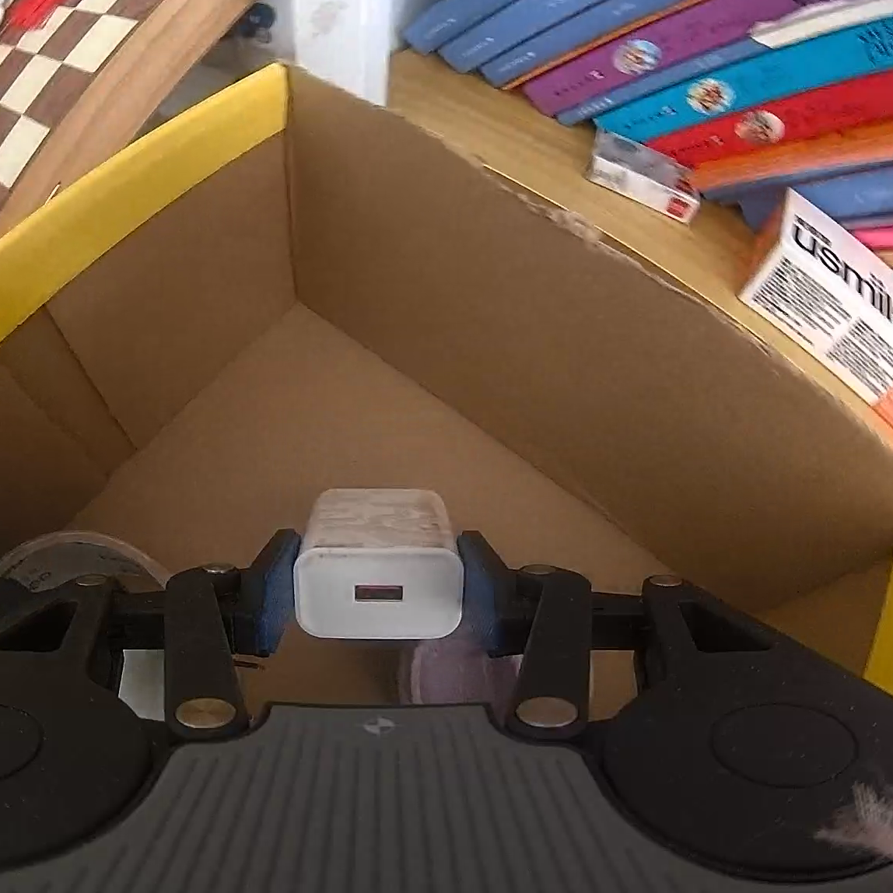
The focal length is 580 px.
Question: In comparison with the orange-white carton near (x=862, y=324), is the box near (x=473, y=293) positioned left or right in the photo?
Answer: left

Question: Compared with the larger white USB charger, is the orange-white carton near (x=862, y=324) farther from the camera or closer to it?
Answer: farther

Question: Which way must the orange-white carton near (x=862, y=324) move to reach the larger white USB charger, left or right?
Answer: left

Question: For grasp planning: is the width of the larger white USB charger more than 5 centimeters? (yes/no)
Answer: no

Question: When the tape roll is moved to the larger white USB charger, does it go right or left in the photo?
Answer: right

Question: Toward the tape roll, does the box near (x=473, y=293) need to move up or down in the image?
Answer: down

Question: Which vertical direction in the image is the larger white USB charger from the orange-white carton near (x=862, y=324)? Answer up or down.
Answer: down

